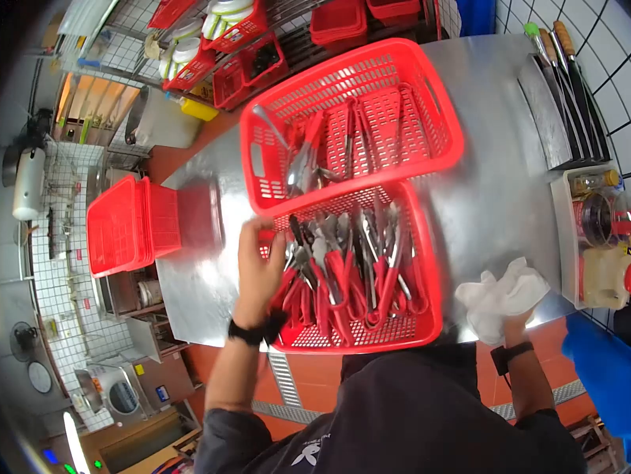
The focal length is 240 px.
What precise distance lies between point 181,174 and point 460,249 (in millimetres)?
1112

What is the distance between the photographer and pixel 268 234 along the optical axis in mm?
633

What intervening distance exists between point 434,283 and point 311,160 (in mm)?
388

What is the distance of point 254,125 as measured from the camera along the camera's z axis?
0.564m

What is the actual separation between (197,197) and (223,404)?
817 millimetres

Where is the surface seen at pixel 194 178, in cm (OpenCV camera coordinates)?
(-52.7, -25.2, 93.6)

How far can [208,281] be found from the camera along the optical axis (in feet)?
2.888

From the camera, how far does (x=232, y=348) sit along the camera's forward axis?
332 millimetres

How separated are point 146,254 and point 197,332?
425 mm

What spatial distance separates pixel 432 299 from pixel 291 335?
1.175 feet

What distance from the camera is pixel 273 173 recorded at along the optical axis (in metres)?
0.618

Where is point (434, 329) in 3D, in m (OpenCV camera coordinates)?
(0.223, 0.176, 0.398)

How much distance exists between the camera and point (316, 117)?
584 mm

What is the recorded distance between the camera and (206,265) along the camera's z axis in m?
0.884

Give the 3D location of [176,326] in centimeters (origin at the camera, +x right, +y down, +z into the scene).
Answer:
(-74.0, 45.6, 105.5)

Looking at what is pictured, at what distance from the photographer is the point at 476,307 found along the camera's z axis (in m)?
0.430

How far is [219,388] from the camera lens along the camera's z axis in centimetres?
32.0

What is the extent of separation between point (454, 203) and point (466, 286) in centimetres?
18.9
